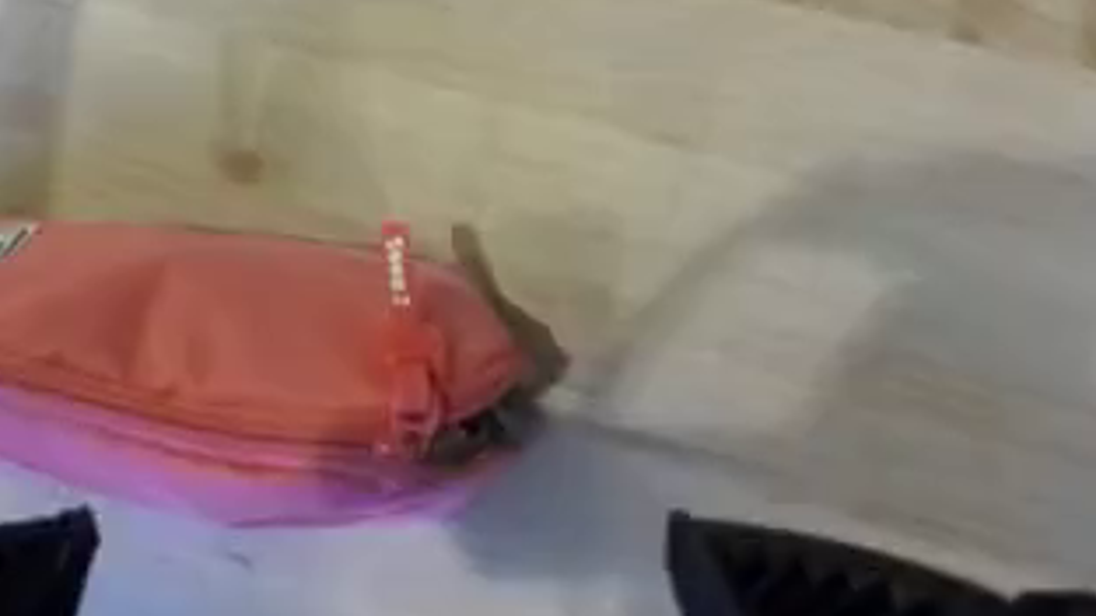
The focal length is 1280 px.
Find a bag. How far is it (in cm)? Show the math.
Location: (166, 341)
Edges: (164, 505), (167, 228)
Span in the image = √((167 − 164)² + (505 − 228)²) = 277 px
Physical span ≈ 7.9 cm
Depth = focal length × physical span / span in the image = 1280 × 7.9 / 277 = 36.5 cm
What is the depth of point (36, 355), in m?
0.35
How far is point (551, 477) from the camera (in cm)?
40.0
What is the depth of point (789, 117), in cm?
36.9
